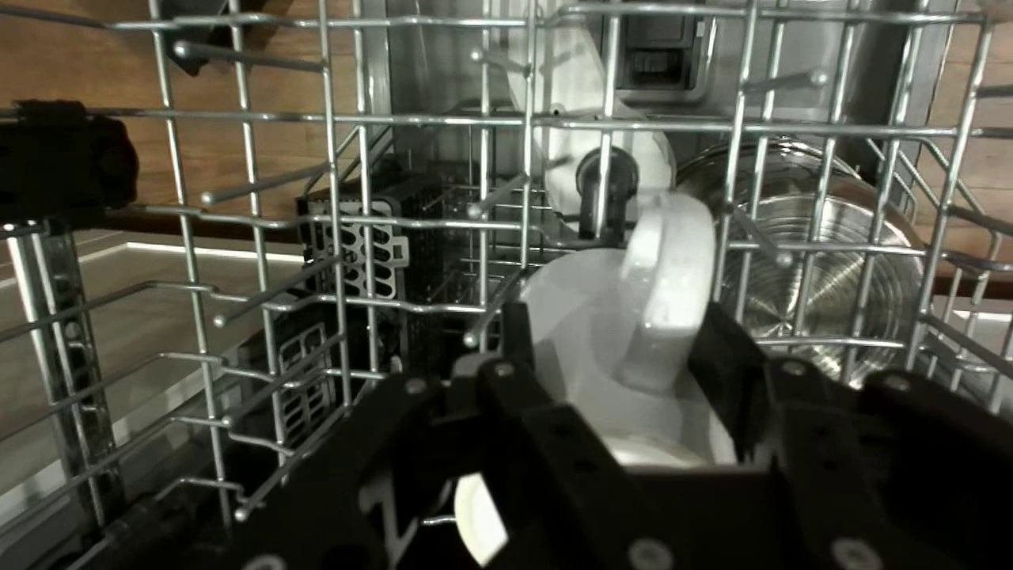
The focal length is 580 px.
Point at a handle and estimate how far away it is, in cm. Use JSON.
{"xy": [666, 274], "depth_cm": 15.9}
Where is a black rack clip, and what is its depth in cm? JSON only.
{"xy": [68, 155], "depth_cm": 26.1}
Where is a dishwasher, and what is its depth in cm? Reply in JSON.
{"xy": [206, 476], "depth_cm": 36.1}
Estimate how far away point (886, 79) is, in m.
0.582
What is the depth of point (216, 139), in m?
0.942
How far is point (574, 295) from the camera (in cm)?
18.8
